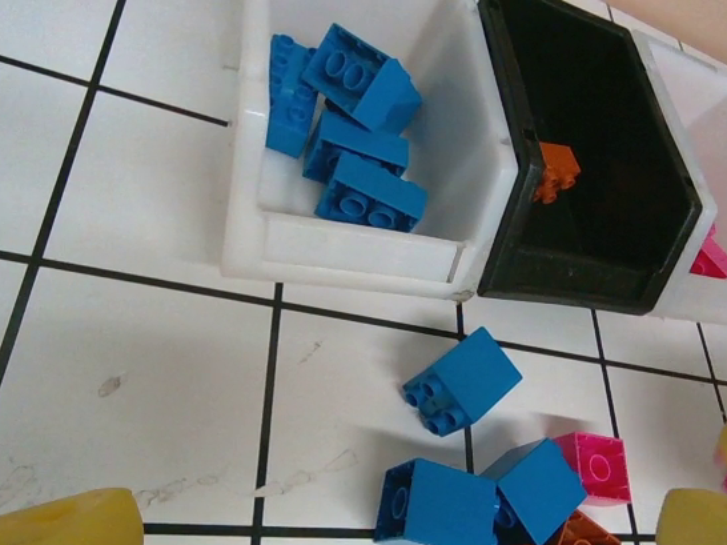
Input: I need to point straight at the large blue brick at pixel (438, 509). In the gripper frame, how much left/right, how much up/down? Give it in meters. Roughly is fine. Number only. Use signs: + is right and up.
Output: [+0.02, -0.09]
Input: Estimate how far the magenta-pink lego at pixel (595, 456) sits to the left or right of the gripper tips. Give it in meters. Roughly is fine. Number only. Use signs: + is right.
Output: +0.10
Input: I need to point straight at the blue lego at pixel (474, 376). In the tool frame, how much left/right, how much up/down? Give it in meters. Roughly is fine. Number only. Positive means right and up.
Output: [+0.04, -0.06]
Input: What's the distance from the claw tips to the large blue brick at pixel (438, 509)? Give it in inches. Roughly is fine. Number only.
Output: 5
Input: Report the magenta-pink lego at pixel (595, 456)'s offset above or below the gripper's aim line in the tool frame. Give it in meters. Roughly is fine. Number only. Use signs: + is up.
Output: -0.10
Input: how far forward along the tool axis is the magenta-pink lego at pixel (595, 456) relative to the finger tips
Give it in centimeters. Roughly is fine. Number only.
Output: 14
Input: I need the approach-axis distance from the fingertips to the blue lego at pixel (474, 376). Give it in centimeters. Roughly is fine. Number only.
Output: 14
